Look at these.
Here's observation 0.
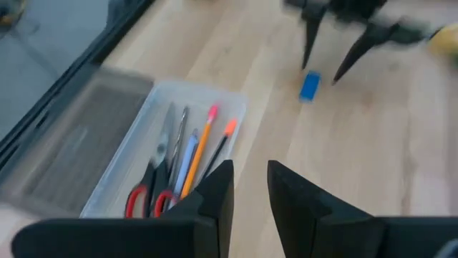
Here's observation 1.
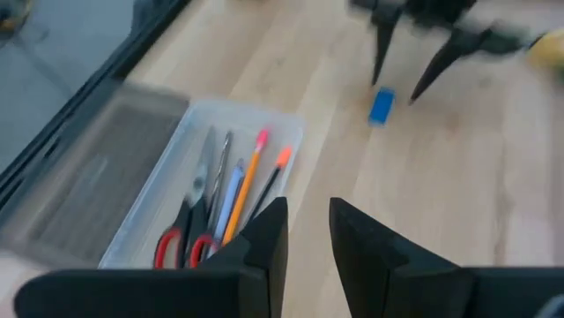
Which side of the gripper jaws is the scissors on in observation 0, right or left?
left
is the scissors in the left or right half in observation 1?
left
